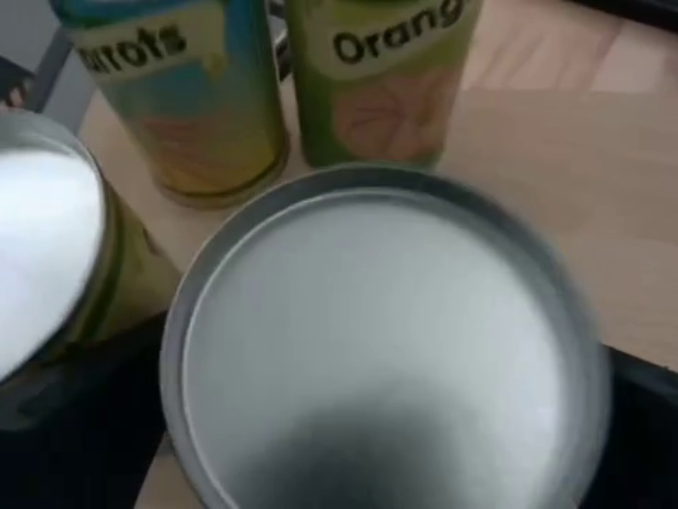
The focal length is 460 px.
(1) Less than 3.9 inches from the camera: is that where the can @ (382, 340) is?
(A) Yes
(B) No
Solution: A
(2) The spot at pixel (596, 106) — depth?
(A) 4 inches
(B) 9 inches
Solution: B
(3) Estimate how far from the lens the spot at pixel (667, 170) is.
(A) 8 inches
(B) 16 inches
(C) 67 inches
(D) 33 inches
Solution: A
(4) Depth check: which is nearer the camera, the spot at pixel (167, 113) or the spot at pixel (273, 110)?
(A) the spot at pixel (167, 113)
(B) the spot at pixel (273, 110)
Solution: A
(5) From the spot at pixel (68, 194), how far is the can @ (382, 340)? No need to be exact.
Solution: 3 inches
